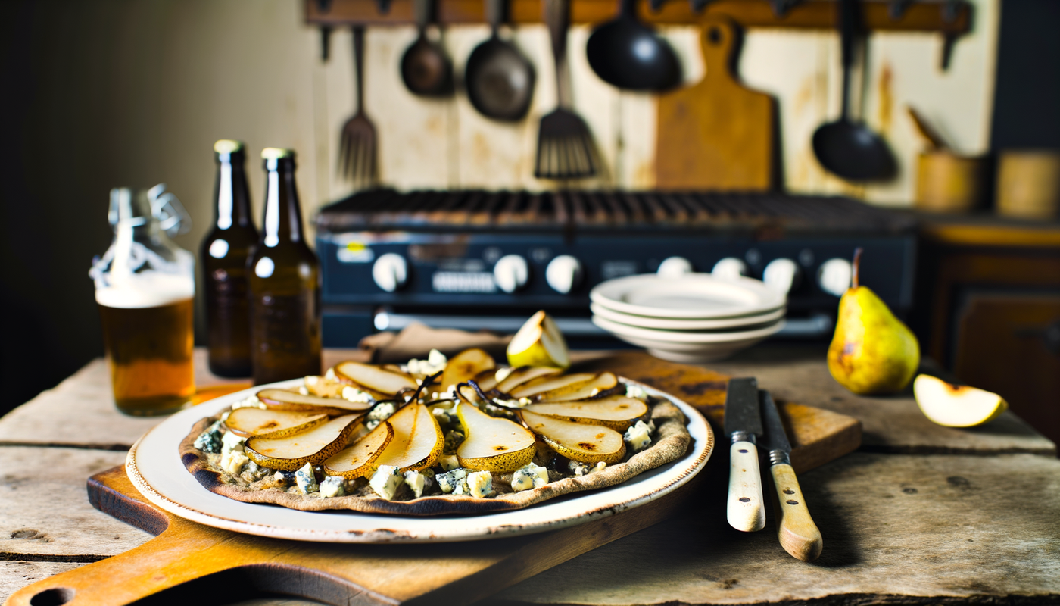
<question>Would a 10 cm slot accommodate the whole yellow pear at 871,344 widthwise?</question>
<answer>yes</answer>
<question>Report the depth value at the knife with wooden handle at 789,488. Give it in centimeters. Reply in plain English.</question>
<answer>Measured from the camera, the knife with wooden handle at 789,488 is 67.9 cm away.</answer>
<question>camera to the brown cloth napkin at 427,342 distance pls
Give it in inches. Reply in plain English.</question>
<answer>The distance from the camera to the brown cloth napkin at 427,342 is 39.8 in.</answer>
